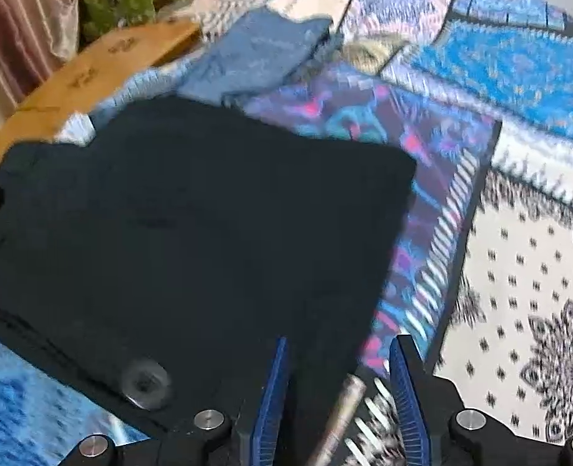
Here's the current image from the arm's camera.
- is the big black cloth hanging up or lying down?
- lying down
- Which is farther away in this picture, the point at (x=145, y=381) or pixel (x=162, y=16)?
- pixel (x=162, y=16)
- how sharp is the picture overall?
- it's a bit soft and blurry, with fine details smeared.
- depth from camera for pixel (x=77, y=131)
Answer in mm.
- 446 mm
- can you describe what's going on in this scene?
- a large piece of black fabric is lying on a colorful patterned cloth with blue, purple and black-and-white areas. there's a smaller blue-grey cloth behind it and something orange-brown that looks like wood at the upper left. dark gripper parts with round screw heads show along the bottom edge.
